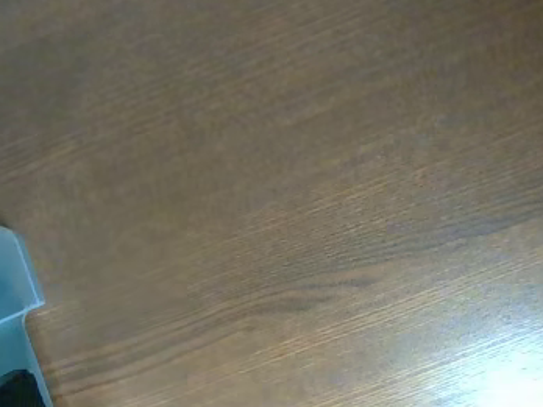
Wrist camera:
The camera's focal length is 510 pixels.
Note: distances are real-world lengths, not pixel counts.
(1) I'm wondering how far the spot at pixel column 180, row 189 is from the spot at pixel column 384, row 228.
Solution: Approximately 6.2in.
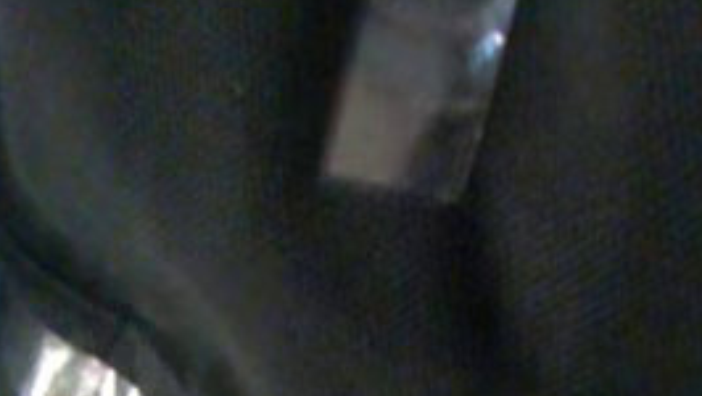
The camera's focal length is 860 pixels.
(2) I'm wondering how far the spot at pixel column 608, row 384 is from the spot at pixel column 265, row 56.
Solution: Approximately 2.0in.
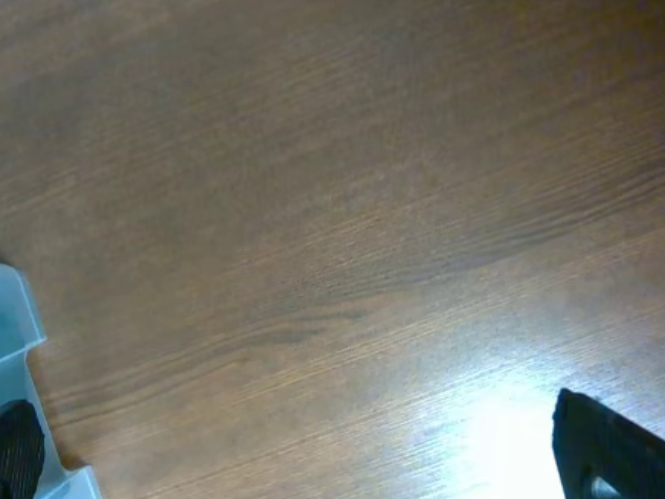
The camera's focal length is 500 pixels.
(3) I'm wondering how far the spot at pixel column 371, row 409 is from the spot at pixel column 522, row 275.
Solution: Approximately 6.1in.
